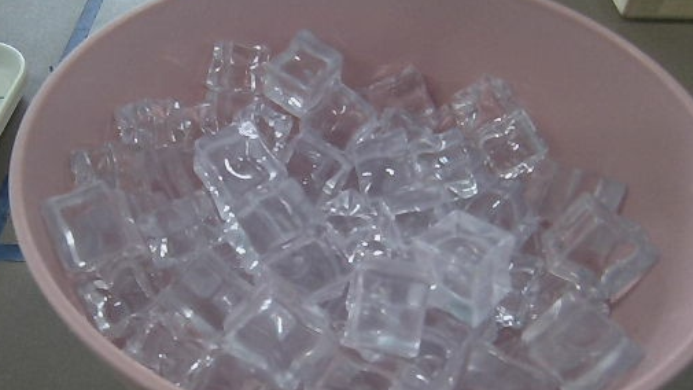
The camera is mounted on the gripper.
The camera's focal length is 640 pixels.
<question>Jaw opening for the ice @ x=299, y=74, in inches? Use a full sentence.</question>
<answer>The true width of the ice @ x=299, y=74 is 1.2 inches.</answer>
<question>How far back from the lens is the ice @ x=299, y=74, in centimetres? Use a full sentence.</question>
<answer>Measured from the camera, the ice @ x=299, y=74 is 25.0 centimetres away.</answer>
